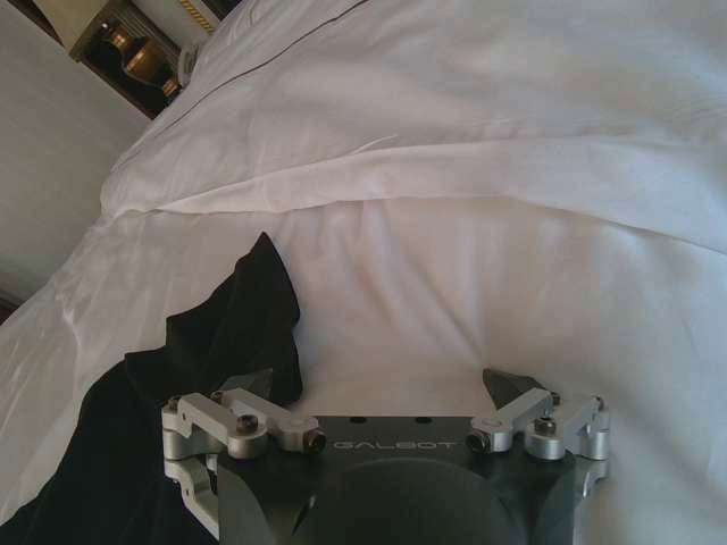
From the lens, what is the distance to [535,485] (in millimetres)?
104

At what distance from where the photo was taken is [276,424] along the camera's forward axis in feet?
0.40

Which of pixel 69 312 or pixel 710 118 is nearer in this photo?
pixel 710 118

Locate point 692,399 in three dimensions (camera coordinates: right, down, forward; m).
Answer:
(0.110, 0.041, 0.146)

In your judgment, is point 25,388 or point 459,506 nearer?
point 459,506

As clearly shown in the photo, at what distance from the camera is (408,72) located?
0.28 meters

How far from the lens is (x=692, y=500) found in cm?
13.7

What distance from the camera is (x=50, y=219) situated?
297.0 cm

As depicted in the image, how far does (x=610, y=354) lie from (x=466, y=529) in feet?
0.35

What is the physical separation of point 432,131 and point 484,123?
0.105ft

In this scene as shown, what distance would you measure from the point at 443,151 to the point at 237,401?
163 mm

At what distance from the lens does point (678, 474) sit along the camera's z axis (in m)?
0.14

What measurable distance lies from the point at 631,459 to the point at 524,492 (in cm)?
7.5

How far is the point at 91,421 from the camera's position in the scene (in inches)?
14.38

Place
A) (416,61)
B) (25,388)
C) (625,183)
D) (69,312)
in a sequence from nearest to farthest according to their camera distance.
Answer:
1. (625,183)
2. (416,61)
3. (25,388)
4. (69,312)

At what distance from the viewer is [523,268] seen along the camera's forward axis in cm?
20.4

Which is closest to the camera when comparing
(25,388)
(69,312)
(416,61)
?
(416,61)

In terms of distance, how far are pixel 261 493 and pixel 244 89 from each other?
553mm

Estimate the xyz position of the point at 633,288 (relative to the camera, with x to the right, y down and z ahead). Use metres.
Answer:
(0.106, 0.005, 0.170)

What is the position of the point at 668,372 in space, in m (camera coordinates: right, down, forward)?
(0.107, 0.034, 0.153)

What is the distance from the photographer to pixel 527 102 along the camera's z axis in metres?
0.21

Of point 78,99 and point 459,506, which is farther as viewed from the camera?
point 78,99

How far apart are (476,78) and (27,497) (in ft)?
1.69
